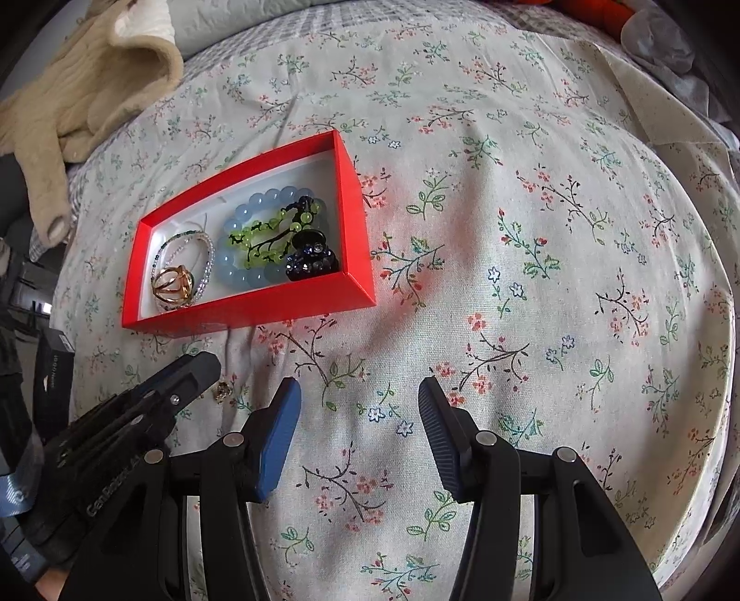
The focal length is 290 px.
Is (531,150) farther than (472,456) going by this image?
Yes

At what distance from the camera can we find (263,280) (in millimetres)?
144

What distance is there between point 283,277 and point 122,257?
276 millimetres

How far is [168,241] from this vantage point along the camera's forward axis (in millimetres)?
176

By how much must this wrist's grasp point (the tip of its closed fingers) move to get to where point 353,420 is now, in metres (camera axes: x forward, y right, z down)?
(0.024, -0.006, 0.024)

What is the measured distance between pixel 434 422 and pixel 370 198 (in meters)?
0.154

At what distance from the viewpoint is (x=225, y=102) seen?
27.8 centimetres

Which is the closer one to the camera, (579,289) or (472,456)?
(472,456)

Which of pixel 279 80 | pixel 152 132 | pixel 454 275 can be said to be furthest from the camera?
pixel 152 132

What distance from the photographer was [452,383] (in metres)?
0.148

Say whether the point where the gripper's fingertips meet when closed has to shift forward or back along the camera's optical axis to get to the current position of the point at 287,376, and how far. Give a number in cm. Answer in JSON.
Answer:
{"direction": "forward", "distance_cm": 3.6}

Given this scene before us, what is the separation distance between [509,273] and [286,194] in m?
0.141

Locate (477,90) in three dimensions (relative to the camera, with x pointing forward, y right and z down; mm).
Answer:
(216, 123, -236)

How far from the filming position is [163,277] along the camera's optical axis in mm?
168

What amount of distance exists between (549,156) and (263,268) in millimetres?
226

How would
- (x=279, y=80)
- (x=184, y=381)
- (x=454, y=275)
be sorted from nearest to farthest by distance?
(x=184, y=381) < (x=454, y=275) < (x=279, y=80)

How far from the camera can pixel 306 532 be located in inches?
5.31

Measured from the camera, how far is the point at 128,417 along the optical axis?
8.9 cm

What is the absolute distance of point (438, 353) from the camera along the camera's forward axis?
153mm

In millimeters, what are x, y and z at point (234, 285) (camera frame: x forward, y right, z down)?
(151, -73, -16)

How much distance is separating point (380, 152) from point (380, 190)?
38mm

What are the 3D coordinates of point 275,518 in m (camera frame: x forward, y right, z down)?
(0.141, -0.055, 0.131)

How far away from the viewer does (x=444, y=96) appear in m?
0.217

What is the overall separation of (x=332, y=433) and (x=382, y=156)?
0.196 m

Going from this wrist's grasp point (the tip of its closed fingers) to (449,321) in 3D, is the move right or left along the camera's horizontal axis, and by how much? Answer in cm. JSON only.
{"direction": "right", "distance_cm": 4.7}

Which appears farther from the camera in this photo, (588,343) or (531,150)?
(531,150)

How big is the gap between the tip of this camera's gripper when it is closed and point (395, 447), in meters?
0.045
